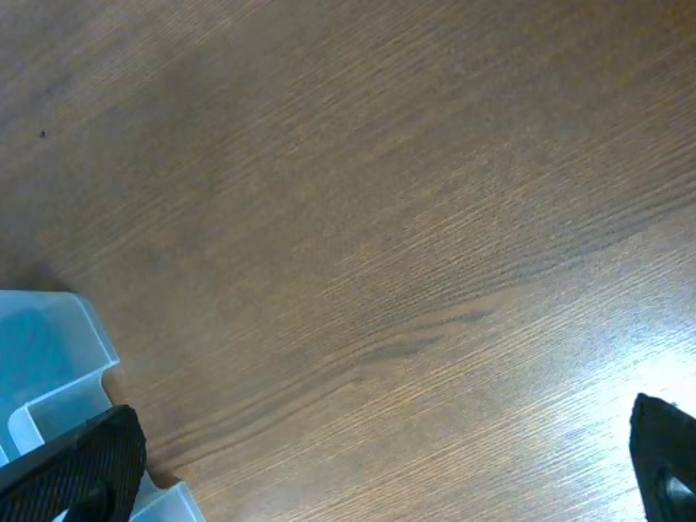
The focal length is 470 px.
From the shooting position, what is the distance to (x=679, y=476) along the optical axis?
0.231 feet

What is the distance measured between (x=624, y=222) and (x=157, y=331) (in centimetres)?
34.4

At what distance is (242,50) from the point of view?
1.146 ft

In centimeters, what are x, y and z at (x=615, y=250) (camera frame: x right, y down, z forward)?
(18.1, -0.7, 30.9)

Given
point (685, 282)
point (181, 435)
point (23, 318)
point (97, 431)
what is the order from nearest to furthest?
1. point (97, 431)
2. point (685, 282)
3. point (23, 318)
4. point (181, 435)

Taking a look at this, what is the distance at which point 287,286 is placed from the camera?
0.346 metres

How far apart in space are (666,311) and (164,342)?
0.357m

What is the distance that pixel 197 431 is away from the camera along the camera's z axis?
0.358 m

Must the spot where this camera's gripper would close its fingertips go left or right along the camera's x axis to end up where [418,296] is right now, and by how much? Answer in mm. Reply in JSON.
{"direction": "right", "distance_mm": 46}

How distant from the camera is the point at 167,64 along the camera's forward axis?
359 millimetres

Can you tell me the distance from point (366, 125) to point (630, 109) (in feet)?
0.587

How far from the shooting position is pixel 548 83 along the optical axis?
315 millimetres

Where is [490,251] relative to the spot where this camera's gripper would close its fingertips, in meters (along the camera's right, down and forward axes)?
(0.096, -0.041, 0.228)

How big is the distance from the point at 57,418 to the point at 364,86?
308mm

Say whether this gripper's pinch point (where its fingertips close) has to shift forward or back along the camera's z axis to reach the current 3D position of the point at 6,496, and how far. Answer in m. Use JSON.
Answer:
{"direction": "back", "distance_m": 0.028}

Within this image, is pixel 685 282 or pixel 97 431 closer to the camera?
pixel 97 431

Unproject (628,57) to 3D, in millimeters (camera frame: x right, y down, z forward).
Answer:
(189, -137, 306)

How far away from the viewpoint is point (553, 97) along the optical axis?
12.38 inches

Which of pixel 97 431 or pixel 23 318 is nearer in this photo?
pixel 97 431

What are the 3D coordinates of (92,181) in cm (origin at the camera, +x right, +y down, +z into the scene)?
(-19.8, -6.1, 36.9)

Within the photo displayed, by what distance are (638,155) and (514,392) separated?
0.181 meters

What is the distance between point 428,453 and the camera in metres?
0.331

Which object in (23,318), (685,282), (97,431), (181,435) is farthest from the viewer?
(181,435)

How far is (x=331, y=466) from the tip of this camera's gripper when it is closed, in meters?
0.273

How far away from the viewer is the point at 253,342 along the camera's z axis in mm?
350

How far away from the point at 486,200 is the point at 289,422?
0.700 feet

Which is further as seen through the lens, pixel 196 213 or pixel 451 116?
pixel 196 213
